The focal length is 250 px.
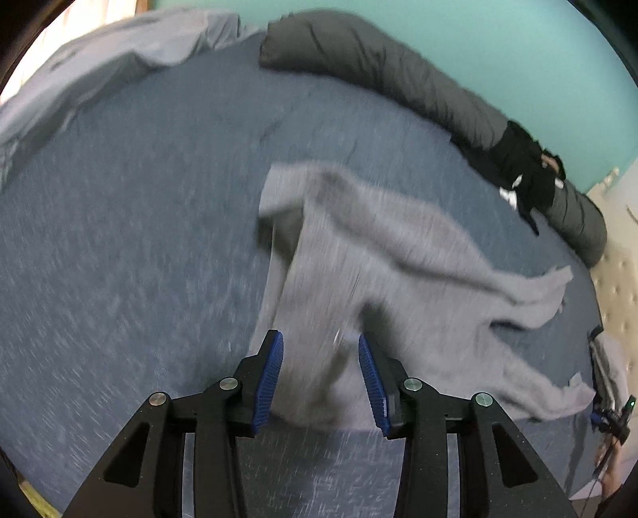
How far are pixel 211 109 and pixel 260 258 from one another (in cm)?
33.1

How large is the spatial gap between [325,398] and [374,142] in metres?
0.45

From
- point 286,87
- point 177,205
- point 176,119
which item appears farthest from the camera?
point 286,87

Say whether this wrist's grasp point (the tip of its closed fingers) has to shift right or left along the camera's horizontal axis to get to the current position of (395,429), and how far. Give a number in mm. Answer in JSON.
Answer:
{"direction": "right", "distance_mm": 24}

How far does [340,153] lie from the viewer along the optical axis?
0.38 m

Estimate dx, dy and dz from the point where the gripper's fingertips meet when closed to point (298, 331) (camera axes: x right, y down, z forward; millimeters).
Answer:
(-17, 13, 60)

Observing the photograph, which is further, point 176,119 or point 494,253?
point 494,253

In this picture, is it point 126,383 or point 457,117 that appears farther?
point 457,117

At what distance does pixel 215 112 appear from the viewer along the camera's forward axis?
34.4 centimetres

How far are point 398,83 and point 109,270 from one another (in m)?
0.79

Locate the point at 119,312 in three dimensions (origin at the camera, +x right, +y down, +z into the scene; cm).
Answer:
(-18.2, 3.7, 16.6)

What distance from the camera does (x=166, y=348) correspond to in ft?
0.56

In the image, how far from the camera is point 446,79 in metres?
0.55

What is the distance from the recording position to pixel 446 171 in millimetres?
487

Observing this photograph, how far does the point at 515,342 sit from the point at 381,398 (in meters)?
0.41

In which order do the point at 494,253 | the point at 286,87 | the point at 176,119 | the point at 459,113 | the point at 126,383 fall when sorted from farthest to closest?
the point at 459,113
the point at 286,87
the point at 494,253
the point at 176,119
the point at 126,383

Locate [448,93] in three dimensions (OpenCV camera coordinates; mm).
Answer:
(406, -560, 544)

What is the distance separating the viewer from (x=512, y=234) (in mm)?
488

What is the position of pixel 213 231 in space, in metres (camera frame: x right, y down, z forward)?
(-0.110, -0.041, 0.236)

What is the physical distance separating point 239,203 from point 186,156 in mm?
121

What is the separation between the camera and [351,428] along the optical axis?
0.606ft

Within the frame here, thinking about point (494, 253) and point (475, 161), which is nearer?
point (494, 253)

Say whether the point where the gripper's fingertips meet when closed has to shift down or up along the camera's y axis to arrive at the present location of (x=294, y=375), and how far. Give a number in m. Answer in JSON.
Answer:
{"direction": "down", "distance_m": 0.048}

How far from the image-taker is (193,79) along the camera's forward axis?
0.39 m

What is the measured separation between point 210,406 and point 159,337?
0.15 m

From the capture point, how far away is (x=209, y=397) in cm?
6.7

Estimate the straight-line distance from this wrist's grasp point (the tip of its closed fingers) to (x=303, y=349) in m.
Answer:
0.06
